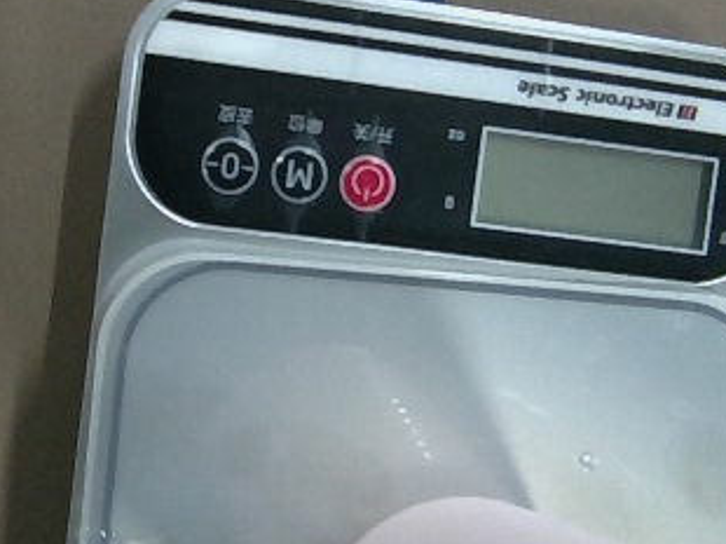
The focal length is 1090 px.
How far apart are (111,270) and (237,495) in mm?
52

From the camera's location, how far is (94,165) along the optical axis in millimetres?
235

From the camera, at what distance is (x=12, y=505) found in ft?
0.779

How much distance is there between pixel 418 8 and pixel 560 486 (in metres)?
0.103

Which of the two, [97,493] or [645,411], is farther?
[645,411]

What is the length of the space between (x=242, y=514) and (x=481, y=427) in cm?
5.1

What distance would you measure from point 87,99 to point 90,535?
0.302 feet

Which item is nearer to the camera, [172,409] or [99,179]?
[172,409]

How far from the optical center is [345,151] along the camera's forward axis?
229 millimetres

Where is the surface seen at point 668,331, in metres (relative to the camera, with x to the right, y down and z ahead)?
(0.062, 0.012, 0.233)

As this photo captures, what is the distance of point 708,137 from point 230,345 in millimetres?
115

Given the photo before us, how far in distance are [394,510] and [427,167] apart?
2.79 inches

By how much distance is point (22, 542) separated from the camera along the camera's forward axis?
239mm

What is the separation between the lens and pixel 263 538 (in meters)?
0.217

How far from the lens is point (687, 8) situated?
264 mm

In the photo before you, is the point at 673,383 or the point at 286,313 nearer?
the point at 286,313

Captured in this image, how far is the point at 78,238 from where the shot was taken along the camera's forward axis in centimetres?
23.5

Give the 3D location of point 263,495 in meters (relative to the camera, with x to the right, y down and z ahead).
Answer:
(-0.020, 0.044, 0.216)

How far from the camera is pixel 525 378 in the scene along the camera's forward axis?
0.744ft

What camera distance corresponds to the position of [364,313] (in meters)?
0.218

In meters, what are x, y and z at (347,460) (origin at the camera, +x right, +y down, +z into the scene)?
(-0.003, 0.037, 0.220)
